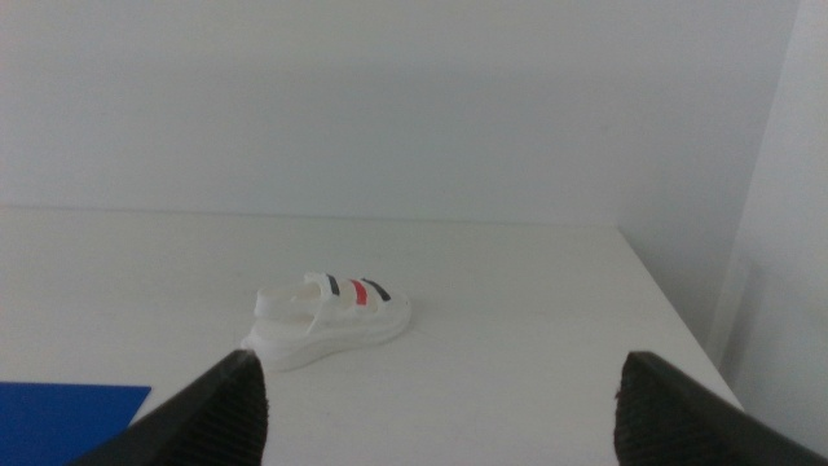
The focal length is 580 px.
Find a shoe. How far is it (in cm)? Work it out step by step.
Pixel: (333, 319)
Opposite edges: (246, 337), (399, 292)
Size in the image = sqrt((399 - 246)^2 + (337 - 292)^2) = 159 px
Physical size ≈ 11.8 cm
Depth = focal length * physical size / size in the image = 580 * 11.8 / 159 = 43.0 cm
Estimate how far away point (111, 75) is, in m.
0.604
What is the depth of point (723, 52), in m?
0.587
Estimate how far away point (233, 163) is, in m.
0.641
